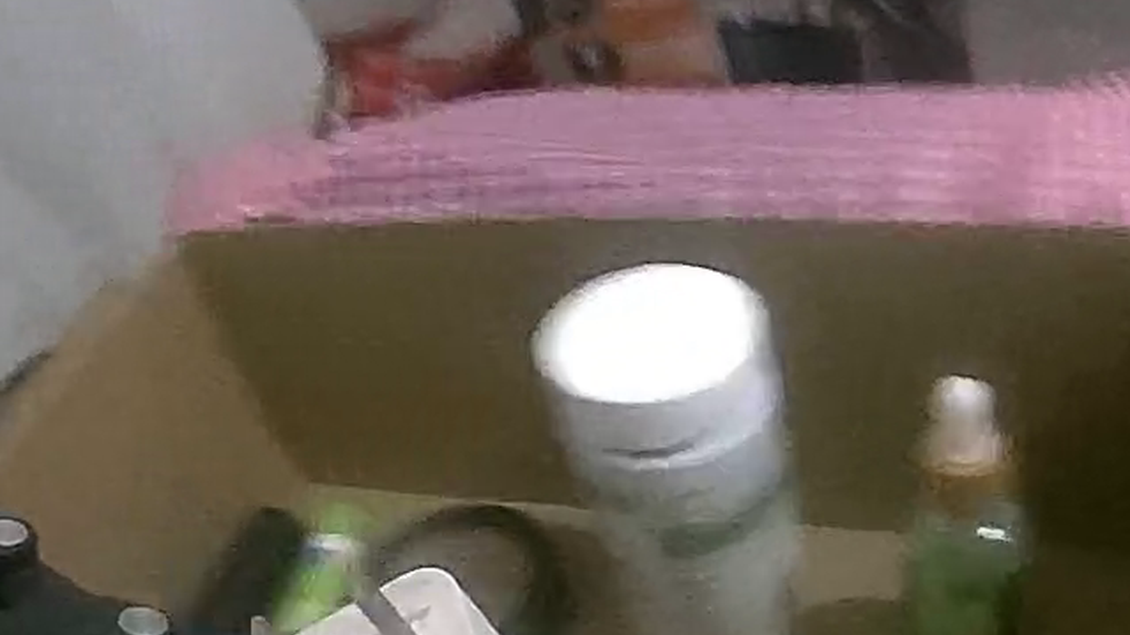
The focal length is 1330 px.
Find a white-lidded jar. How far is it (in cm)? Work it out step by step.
Position in the image: (674, 481)
Endpoints: (588, 491), (787, 448)
Size in the image = sqrt((787 - 588)^2 + (491 - 448)^2) = 204 px
True size ≈ 5.0 cm
Depth = focal length * true size / size in the image = 1330 * 5.0 / 204 = 32.6 cm
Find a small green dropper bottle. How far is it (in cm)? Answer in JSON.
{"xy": [966, 570], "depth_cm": 30.3}
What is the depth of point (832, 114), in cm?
52.2
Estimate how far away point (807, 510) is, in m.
0.388
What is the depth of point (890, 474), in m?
0.365
